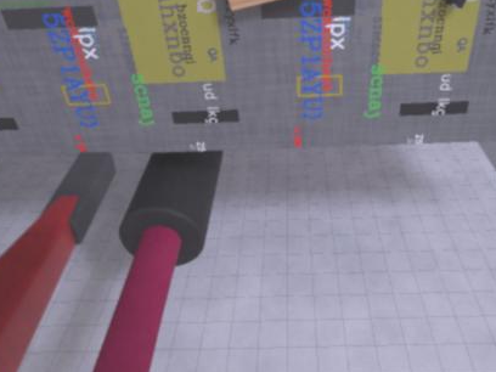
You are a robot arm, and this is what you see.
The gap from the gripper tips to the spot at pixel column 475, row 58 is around 30cm.
